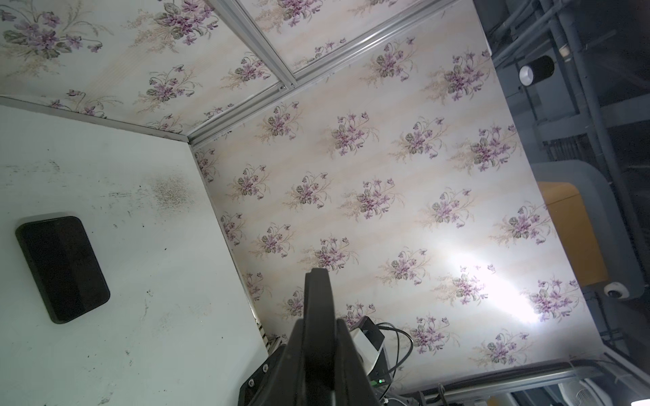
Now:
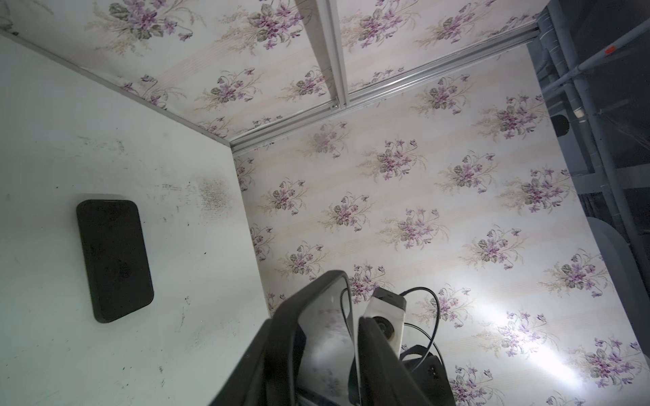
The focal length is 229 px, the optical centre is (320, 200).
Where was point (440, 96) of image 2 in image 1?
[387, 63]
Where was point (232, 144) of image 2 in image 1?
[190, 138]
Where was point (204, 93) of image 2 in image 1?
[140, 96]
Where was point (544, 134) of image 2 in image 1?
[491, 91]
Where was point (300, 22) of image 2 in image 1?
[212, 14]
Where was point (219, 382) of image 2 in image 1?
[192, 355]
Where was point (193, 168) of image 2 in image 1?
[143, 172]
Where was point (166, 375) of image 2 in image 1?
[133, 356]
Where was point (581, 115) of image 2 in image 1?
[566, 53]
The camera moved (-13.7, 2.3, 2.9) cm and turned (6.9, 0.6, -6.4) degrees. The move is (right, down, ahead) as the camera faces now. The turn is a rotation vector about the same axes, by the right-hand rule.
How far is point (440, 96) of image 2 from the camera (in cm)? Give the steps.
In image 1: (387, 63)
Lens distortion: small, but non-square pixels can throw off triangulation
Depth ≈ 70.3 cm
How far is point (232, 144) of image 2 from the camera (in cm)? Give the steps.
In image 1: (190, 138)
Lens distortion: small
Corrected for the turn = (190, 138) rotated by (-6.9, -0.6, 6.4) degrees = (197, 153)
Disparity in x = 197 − 232 = -35 px
Pixels from centre = 197 − 320 = -123 px
Depth = (focal length × move right − pixels from centre × move ahead) ÷ disparity = (229 × (-13.7) − (-123) × 2.9) ÷ (-35) = (-3137.3 − (-356.7)) ÷ (-35) = -2780.6 ÷ (-35) = 79.4 cm
